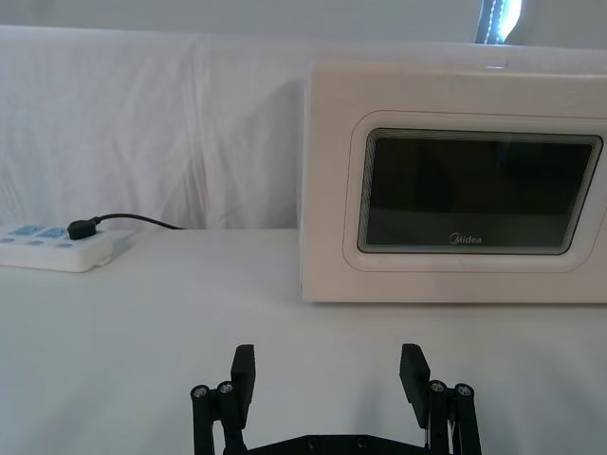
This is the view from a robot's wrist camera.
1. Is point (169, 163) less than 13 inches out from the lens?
no
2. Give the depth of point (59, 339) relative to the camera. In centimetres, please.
35.6 centimetres
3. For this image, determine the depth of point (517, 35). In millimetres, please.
832 millimetres
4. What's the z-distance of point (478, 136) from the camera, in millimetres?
345 millimetres
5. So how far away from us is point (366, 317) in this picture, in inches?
15.9 inches
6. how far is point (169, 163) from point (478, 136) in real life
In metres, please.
0.492 metres
